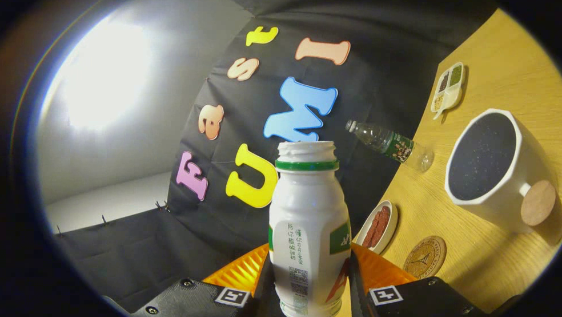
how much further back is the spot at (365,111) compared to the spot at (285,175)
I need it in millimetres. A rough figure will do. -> 615 mm
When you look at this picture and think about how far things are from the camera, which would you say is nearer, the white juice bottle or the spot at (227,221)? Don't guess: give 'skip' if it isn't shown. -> The white juice bottle
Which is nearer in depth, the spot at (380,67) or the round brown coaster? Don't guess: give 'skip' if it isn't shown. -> The round brown coaster
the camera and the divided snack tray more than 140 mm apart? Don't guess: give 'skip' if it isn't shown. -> Yes
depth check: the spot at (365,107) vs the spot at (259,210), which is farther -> The spot at (259,210)
